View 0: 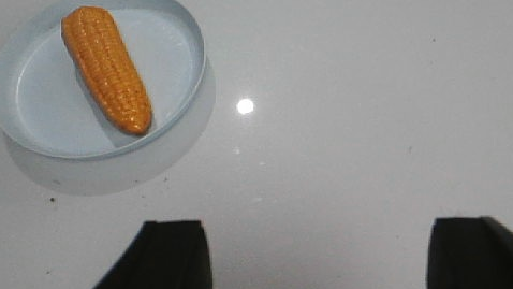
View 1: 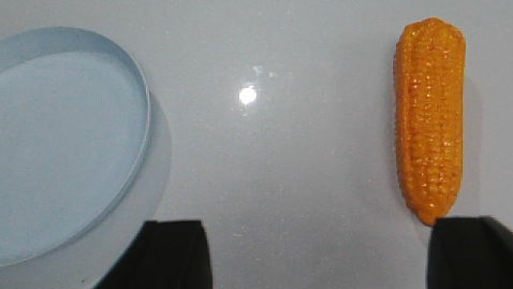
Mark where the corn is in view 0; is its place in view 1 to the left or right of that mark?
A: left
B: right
B
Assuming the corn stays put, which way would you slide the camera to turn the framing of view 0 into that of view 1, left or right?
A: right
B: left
B
